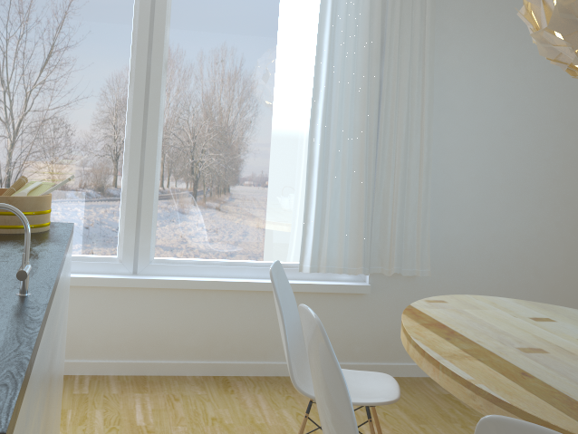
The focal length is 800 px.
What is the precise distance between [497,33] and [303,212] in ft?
5.34

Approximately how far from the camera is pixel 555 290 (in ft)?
16.8

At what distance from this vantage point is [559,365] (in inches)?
99.8

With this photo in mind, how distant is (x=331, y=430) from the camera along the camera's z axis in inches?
88.2

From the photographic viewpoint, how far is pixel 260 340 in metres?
4.72

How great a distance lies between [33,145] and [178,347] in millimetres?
1393

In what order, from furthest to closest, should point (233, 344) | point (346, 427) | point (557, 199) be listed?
point (557, 199), point (233, 344), point (346, 427)

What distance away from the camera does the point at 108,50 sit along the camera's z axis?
4433 mm

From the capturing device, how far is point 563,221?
16.7ft

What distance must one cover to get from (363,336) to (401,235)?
65 centimetres

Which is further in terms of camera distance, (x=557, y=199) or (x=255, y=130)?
(x=557, y=199)

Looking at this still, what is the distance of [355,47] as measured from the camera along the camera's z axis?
15.0 feet

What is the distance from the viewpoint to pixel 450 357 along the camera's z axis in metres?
2.54

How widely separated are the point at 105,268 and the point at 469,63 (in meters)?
2.47

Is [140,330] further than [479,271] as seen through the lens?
No

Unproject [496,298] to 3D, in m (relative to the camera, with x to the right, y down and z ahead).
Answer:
(0.90, 0.35, 3.60)

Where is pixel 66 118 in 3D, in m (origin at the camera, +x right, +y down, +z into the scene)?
(-1.25, -0.55, 4.42)

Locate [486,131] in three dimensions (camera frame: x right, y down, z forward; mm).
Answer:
(1201, -520, 4898)

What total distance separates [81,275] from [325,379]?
2563mm

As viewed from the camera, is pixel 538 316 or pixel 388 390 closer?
pixel 388 390

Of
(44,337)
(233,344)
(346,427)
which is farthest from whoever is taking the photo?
(233,344)

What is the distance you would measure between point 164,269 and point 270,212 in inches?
27.4

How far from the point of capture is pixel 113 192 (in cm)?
453
